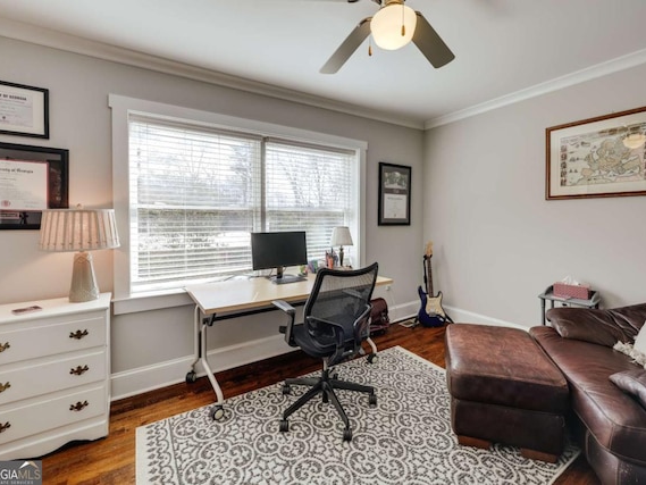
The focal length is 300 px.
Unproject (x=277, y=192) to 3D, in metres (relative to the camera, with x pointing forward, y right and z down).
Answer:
(2.98, -0.44, -0.50)

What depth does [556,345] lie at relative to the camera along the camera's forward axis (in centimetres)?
191

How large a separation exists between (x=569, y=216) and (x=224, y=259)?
124 inches

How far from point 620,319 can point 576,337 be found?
1.23 feet

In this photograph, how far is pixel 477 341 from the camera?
6.42 feet

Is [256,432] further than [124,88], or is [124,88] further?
[124,88]

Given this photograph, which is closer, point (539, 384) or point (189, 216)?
point (539, 384)

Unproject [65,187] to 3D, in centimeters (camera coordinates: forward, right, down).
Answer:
(210, -175, -37)

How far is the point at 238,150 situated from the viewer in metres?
2.76

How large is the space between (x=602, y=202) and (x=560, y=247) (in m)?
0.48

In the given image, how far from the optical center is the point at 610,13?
5.69ft

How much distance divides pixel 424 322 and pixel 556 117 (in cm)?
246

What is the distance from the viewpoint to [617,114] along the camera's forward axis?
2316 mm

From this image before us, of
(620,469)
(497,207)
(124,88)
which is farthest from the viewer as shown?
(497,207)

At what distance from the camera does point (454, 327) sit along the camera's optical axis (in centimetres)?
218

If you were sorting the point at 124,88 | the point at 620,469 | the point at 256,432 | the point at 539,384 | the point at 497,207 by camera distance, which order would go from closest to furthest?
1. the point at 620,469
2. the point at 539,384
3. the point at 256,432
4. the point at 124,88
5. the point at 497,207

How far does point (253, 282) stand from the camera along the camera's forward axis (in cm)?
266

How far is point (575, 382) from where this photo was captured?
154 centimetres

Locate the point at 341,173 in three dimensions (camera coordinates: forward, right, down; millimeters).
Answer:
(3416, 213, -792)

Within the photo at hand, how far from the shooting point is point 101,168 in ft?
7.25

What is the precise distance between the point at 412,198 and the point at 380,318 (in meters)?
1.65

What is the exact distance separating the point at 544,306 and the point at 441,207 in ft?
5.37

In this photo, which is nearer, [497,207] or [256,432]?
[256,432]
